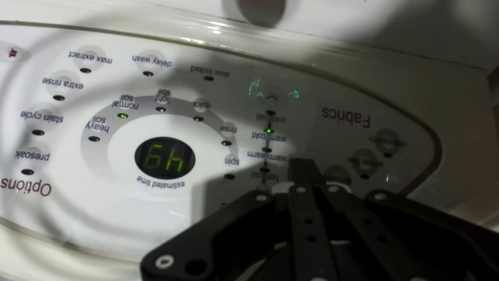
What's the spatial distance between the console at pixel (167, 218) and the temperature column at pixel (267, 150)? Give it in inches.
2.7 in.
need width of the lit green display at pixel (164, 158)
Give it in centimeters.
3.4 cm.
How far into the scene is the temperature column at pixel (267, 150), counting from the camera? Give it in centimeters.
17.6 cm.
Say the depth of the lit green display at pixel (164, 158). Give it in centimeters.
16.6 cm.
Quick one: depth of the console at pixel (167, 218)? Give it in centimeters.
15.8 cm.
